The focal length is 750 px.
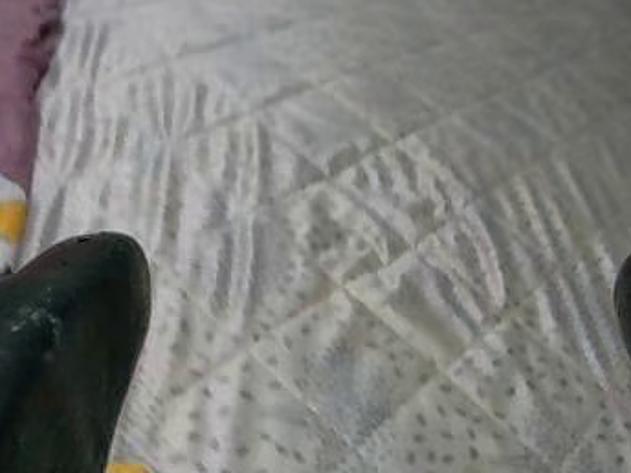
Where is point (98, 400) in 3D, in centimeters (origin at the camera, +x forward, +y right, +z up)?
(8.5, -2.4, -1.8)

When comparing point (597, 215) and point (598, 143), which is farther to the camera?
point (598, 143)

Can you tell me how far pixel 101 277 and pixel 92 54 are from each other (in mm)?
609

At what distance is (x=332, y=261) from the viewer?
0.556 meters

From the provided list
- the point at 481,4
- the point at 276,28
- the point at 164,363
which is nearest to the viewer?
the point at 164,363

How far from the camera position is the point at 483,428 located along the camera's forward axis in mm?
485

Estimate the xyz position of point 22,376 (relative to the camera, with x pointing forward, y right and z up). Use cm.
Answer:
(6.5, -2.5, -1.2)

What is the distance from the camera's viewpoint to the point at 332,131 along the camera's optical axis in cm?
67.4

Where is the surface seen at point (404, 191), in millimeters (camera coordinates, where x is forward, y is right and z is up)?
(640, 77, 38)

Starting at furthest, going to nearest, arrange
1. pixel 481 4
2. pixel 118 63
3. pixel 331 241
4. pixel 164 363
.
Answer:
1. pixel 481 4
2. pixel 118 63
3. pixel 331 241
4. pixel 164 363

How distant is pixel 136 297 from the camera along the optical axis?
10.0cm

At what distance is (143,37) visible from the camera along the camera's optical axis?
2.256 ft

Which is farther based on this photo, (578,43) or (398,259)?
(578,43)

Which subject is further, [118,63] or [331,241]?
[118,63]

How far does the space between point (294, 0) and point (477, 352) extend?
47.3 cm

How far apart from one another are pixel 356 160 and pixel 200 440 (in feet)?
1.016

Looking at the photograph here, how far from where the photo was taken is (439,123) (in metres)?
0.736

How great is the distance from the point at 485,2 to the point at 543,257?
48.6 cm

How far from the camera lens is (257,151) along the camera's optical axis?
62.0cm

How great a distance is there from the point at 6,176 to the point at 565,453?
0.414m

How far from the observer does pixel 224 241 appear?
53.8 cm

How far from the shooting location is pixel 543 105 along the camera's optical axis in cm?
83.3

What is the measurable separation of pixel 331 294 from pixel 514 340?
0.471ft
